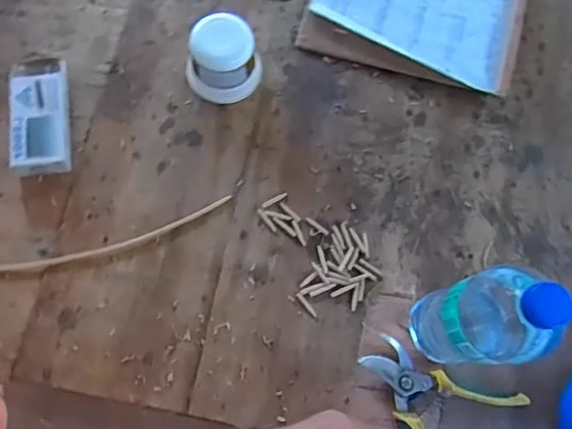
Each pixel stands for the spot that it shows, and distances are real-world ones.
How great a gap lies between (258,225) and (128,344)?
0.664 ft

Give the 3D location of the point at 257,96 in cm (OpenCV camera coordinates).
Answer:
(-3.8, -15.5, 71.9)

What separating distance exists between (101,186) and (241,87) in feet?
0.708

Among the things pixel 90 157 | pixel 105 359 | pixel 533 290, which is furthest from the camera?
pixel 90 157

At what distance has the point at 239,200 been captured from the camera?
2.211 feet

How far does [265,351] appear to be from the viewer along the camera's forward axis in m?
0.629

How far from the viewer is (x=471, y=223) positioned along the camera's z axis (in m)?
0.687

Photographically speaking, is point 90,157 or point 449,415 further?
point 90,157

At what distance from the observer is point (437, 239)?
67.4 centimetres

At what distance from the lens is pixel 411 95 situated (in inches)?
28.45

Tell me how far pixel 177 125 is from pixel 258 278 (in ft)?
0.722

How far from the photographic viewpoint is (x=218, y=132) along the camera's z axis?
701 mm

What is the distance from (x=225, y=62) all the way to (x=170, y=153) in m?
0.132

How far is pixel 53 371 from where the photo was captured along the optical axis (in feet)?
1.984

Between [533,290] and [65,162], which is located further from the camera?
[65,162]

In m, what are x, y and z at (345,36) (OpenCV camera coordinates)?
(0.079, -0.239, 0.738)

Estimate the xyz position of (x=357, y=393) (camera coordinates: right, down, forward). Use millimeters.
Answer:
(79, 200, 620)

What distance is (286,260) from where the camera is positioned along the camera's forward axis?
0.656 meters

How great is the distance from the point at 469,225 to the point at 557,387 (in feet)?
0.675

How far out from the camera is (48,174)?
0.669 m

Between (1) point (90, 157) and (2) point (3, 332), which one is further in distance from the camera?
(1) point (90, 157)

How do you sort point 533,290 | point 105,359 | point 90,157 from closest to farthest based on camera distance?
point 533,290 → point 105,359 → point 90,157

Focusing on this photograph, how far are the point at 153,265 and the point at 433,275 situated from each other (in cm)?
33.3
